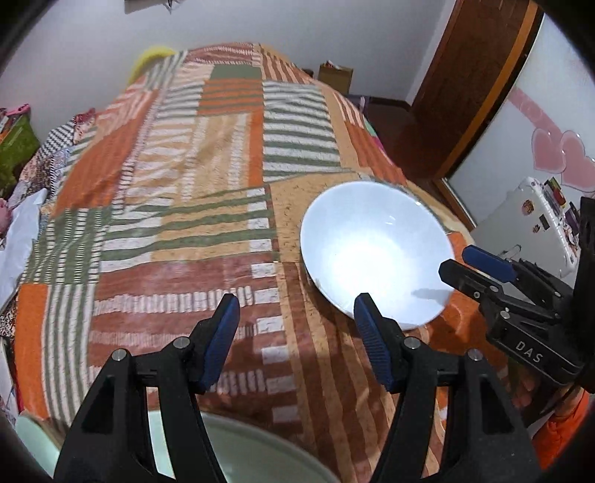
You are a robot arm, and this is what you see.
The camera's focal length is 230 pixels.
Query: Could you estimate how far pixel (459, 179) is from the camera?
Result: 105.7 cm from the camera.
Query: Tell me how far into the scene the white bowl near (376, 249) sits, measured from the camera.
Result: The white bowl near (376, 249) sits about 22.8 cm away.
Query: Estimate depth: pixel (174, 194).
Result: Maybe 25.9 cm.
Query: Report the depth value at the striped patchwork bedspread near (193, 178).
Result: About 27.6 cm from the camera.
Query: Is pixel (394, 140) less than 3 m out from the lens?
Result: Yes.
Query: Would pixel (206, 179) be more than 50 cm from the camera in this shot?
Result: No.
